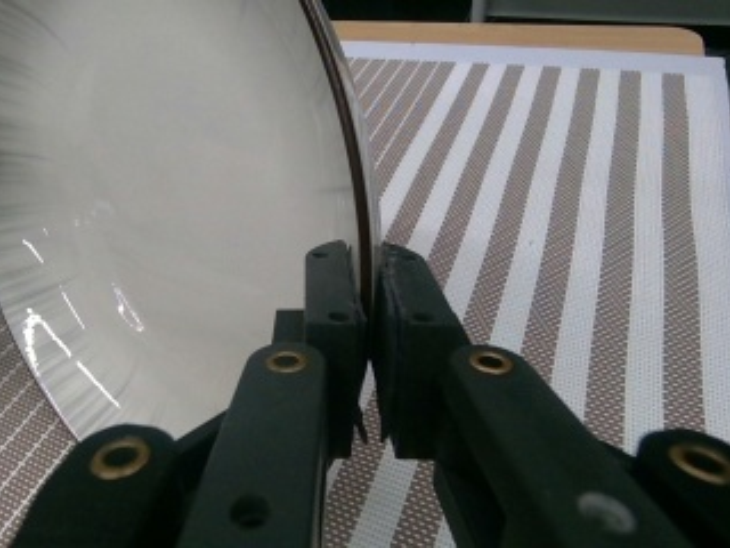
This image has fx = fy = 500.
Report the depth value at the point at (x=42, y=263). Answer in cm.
17.6
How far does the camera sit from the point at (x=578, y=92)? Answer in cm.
30.3
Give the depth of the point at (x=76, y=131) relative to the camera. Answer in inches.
6.5
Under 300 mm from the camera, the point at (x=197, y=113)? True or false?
True.
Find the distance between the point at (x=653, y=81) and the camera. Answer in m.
0.304
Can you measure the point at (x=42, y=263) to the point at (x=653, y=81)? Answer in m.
0.334
